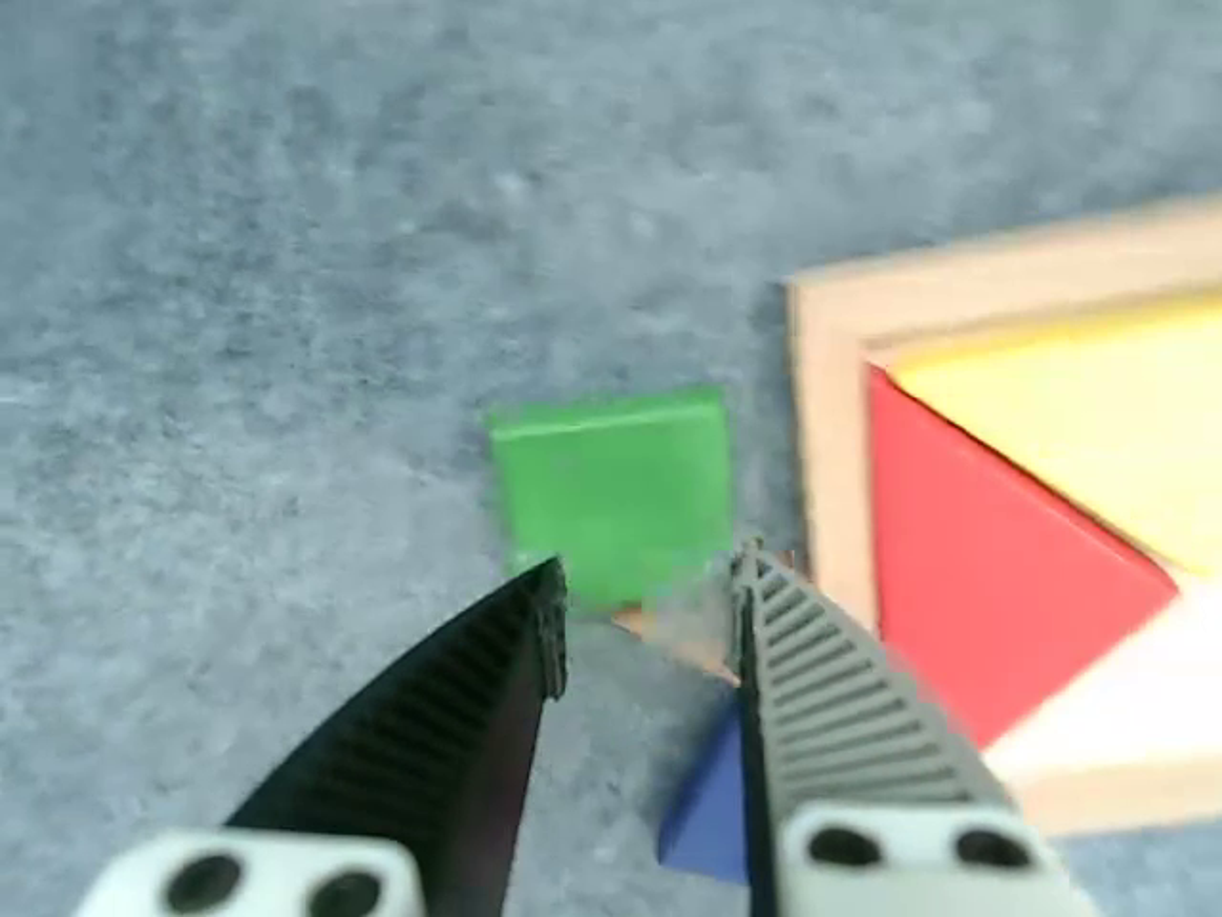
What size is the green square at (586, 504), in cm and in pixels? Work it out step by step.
Actual size ≈ 3.7 cm
Edges: (500, 513), (734, 490)
Apparent size = sqrt((734 - 500)^2 + (513 - 490)^2) = 235 px
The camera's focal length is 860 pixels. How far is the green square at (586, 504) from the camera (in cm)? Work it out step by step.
Depth = focal length * actual size / apparent size = 860 * 3.7 / 235 = 13.5 cm
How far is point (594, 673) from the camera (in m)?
0.162
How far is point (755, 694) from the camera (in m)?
0.099
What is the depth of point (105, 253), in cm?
12.5
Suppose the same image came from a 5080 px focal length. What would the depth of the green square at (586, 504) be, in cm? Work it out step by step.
Depth = focal length * actual size / apparent size = 5080 * 3.7 / 235 = 80.0 cm
